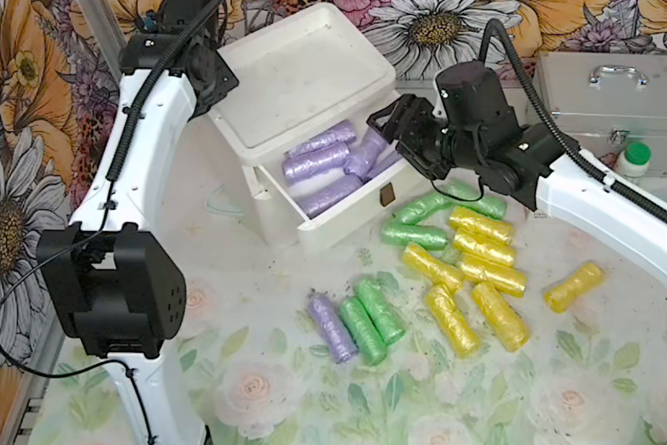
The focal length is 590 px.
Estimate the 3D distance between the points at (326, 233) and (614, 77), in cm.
59.7
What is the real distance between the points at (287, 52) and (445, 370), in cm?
54.3
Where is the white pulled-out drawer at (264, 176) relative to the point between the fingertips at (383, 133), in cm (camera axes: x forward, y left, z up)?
-1.1, 16.3, -5.8
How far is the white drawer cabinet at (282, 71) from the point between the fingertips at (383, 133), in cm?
21.7
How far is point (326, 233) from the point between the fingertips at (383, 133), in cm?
15.8
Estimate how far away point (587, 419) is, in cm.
82.7
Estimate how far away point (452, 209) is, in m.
1.024
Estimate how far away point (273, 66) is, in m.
0.928
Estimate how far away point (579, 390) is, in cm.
84.7
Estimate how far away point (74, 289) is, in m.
0.498
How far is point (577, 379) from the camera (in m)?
0.863
